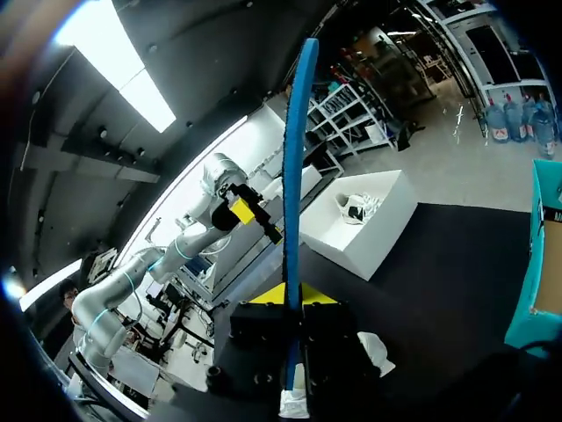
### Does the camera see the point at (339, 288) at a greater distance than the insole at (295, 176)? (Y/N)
Y

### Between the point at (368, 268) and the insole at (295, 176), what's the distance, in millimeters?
447

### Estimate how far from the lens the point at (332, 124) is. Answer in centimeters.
366.0

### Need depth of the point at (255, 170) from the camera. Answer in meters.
3.835

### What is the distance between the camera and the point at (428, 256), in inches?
14.2

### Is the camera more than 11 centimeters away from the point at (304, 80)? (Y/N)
N

